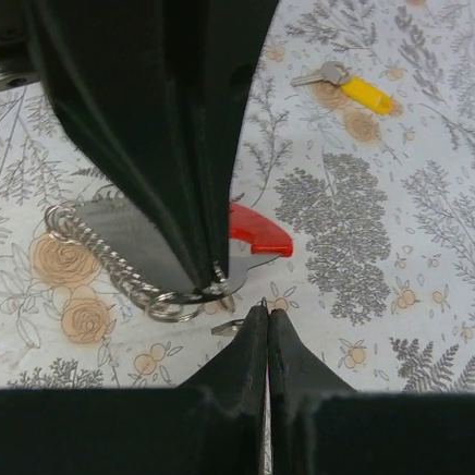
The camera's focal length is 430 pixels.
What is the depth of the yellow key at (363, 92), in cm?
35.0
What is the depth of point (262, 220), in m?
0.207
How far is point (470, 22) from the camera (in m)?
0.415
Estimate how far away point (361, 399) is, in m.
0.034
